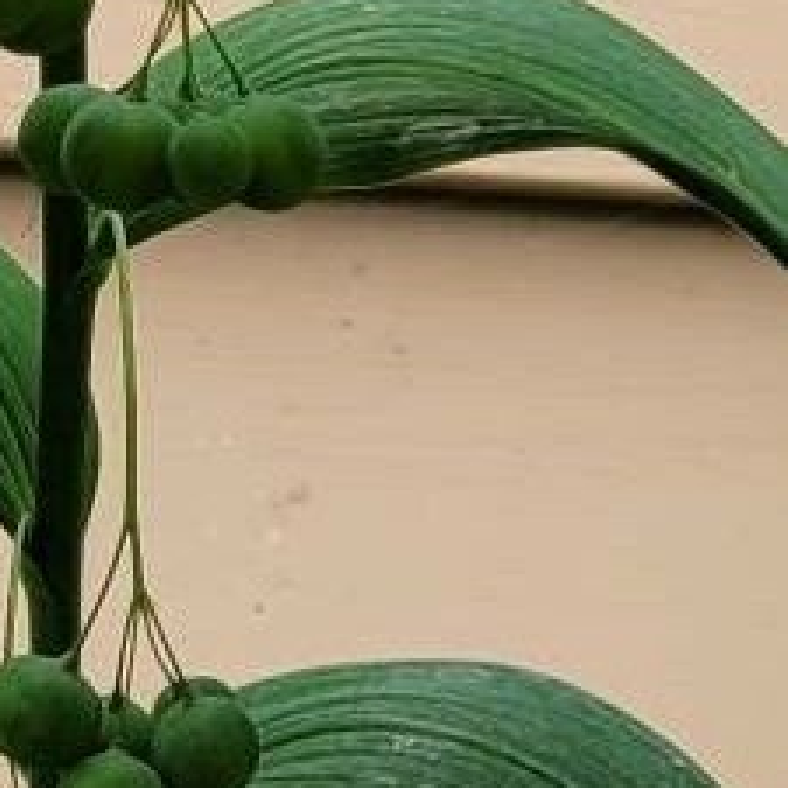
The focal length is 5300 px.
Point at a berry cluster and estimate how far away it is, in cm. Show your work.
Pixel: (173, 148)
Edge pixels: (19, 141), (323, 159)
Apparent size = sqrt((323 - 19)^2 + (159 - 141)^2) = 305 px
Actual size: about 2.8 cm
Distance from the camera = focal length * actual size / apparent size = 5300 * 2.8 / 305 = 48.7 cm
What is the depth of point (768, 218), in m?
0.553
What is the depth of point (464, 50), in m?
0.563
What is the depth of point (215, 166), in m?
0.486
